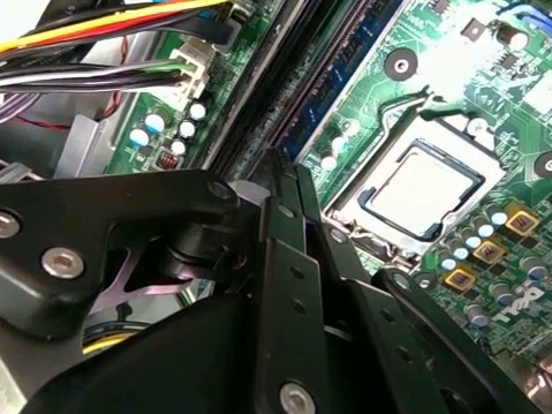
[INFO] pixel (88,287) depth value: 7 cm
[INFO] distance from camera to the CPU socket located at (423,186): 19 cm
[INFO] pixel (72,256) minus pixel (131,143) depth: -12 cm
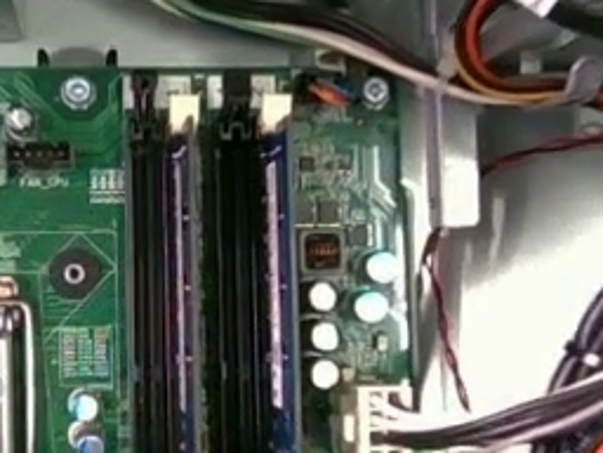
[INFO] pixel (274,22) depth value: 23 cm
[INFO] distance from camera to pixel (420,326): 25 cm
